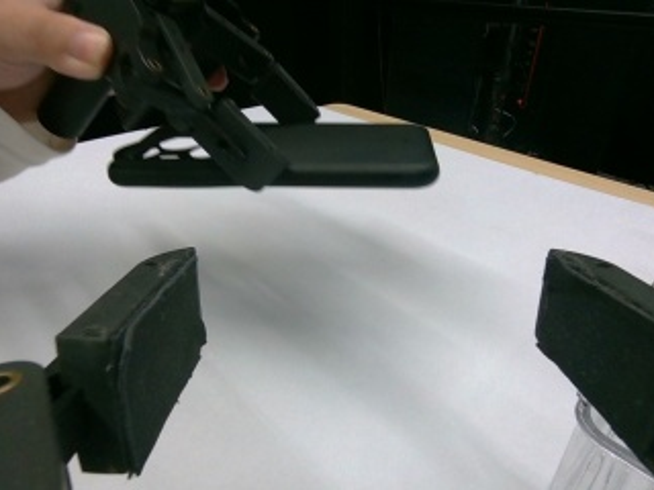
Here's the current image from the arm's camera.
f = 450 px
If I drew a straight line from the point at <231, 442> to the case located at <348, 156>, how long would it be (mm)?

Around 141 millimetres

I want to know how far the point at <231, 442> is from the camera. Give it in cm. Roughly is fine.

Around 20 centimetres

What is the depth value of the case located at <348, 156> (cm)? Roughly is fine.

Around 21 centimetres

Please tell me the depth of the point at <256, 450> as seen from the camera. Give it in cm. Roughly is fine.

Around 19 centimetres

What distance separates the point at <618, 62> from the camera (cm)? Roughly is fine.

Around 142 centimetres

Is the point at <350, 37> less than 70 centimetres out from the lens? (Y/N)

N

